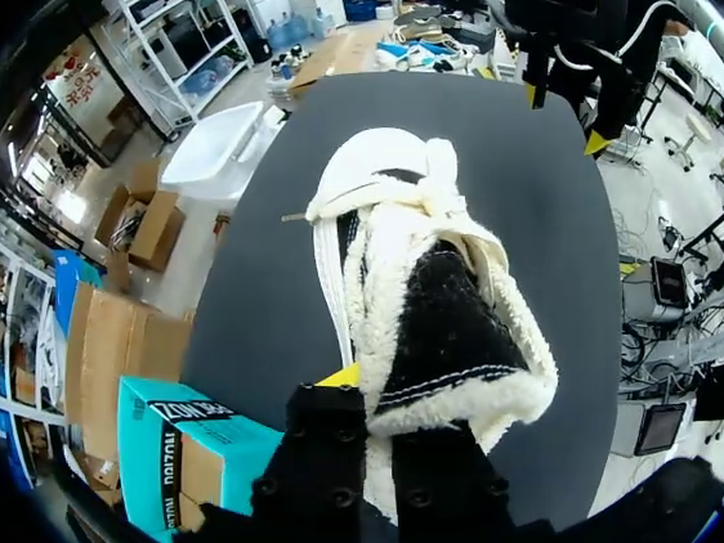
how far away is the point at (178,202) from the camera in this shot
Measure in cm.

Depth: 175.6 cm.

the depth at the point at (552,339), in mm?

I'd say 285 mm.

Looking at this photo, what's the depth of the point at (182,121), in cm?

Around 225.5 cm.

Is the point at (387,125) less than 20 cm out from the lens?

Nope

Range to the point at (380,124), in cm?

Maybe 48.8 cm.

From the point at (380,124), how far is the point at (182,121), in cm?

About 308.8 cm apart.

